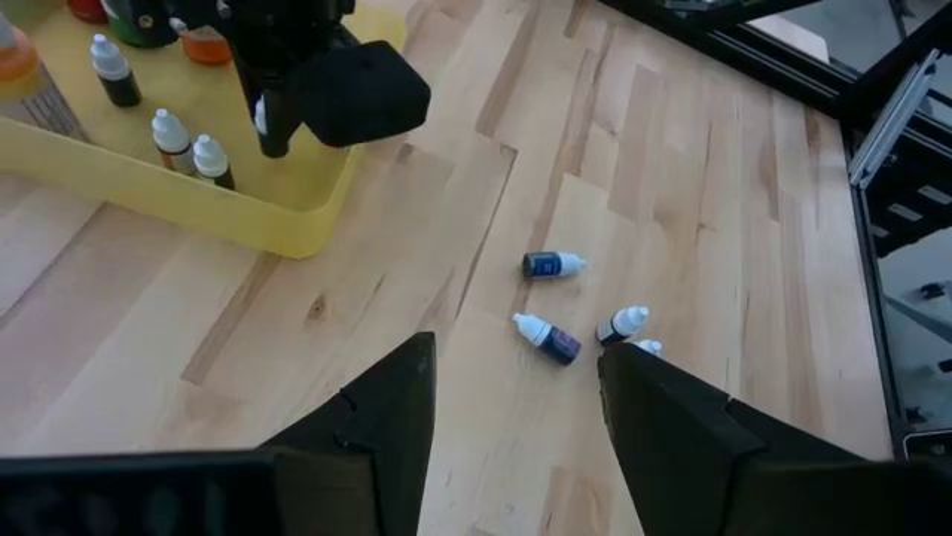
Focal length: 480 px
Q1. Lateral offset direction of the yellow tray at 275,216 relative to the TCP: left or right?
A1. left

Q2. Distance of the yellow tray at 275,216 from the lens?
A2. 0.260m

